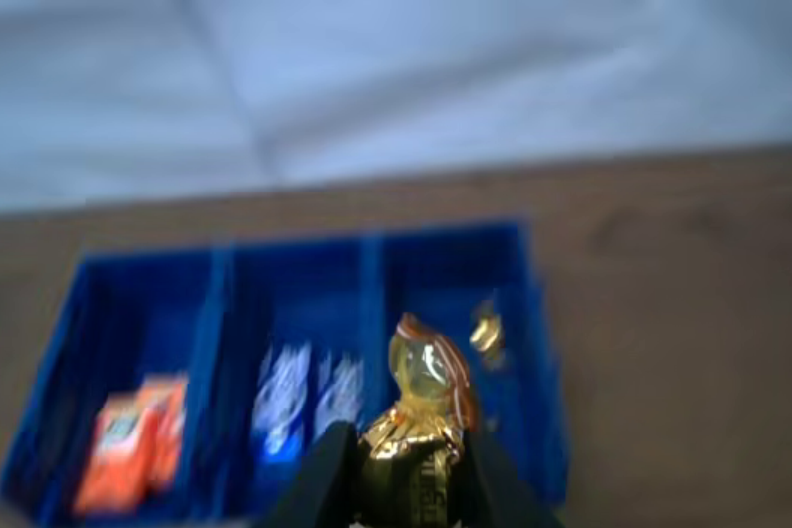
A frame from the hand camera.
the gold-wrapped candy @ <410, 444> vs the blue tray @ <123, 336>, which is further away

The more distant is the blue tray.

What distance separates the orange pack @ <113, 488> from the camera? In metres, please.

It's 0.294 metres away.

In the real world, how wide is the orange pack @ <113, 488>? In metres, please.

Close to 0.037 metres.

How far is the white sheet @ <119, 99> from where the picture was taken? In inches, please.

14.2 inches or so.

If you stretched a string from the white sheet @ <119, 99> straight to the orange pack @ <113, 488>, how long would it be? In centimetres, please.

It's about 26.9 centimetres.

